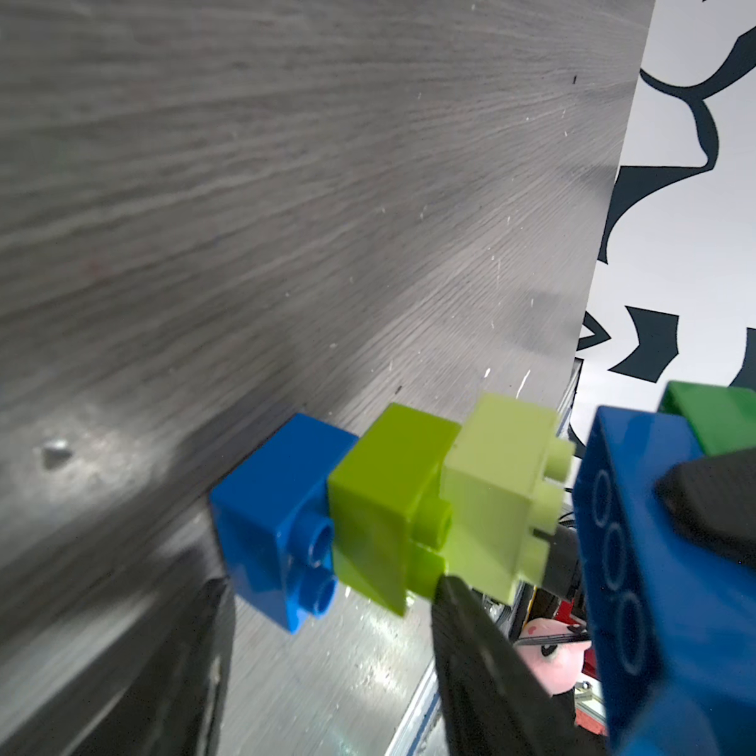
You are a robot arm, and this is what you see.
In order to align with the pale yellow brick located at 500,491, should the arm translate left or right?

I'm going with right.

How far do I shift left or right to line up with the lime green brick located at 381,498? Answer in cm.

From here, 1.1 cm to the right.

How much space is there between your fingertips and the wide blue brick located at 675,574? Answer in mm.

The wide blue brick located at 675,574 is 66 mm away.

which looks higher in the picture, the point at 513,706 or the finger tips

The finger tips are higher in the picture.

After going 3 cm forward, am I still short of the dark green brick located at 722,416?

No

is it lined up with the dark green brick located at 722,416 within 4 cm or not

No

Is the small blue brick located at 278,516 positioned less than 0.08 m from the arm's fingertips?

Yes

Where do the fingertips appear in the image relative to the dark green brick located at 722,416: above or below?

In the image, the fingertips are below the dark green brick located at 722,416.

